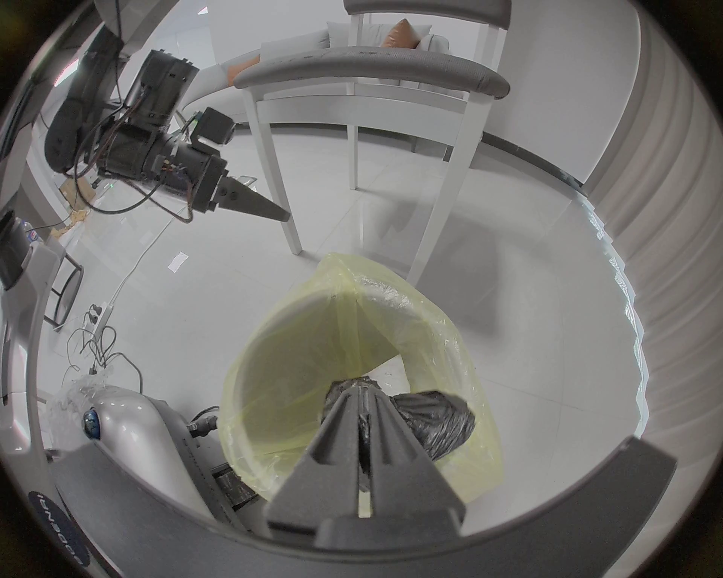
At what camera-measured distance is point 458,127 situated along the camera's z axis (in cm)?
16.4

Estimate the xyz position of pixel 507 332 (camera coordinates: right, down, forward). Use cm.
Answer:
(37.7, 11.0, 43.1)

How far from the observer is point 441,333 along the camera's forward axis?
181 mm

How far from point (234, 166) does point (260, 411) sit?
127.1cm

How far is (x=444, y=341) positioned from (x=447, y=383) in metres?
0.041

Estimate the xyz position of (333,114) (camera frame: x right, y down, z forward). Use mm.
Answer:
(-38, -233, 204)

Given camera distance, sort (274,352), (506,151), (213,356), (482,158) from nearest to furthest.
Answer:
(274,352) → (213,356) → (482,158) → (506,151)

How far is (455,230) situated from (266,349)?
65.0 centimetres

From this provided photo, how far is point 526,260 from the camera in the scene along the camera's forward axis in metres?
0.559

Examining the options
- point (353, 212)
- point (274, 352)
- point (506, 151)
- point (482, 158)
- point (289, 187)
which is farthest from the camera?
point (506, 151)

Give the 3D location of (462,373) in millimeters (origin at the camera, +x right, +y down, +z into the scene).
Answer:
(95, 79, 164)

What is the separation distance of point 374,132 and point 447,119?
50.44 inches

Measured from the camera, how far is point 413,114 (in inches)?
6.78

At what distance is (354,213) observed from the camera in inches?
25.09

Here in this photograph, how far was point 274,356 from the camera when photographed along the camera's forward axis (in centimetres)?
18.8

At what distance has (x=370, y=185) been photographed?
733mm

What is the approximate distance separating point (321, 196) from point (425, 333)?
67.8 centimetres

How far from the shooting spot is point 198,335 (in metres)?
0.411

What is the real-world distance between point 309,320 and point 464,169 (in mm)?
255

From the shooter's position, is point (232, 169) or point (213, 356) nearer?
point (213, 356)

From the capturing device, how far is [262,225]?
608 millimetres

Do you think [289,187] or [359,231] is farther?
[289,187]

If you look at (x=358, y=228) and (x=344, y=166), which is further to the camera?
(x=344, y=166)
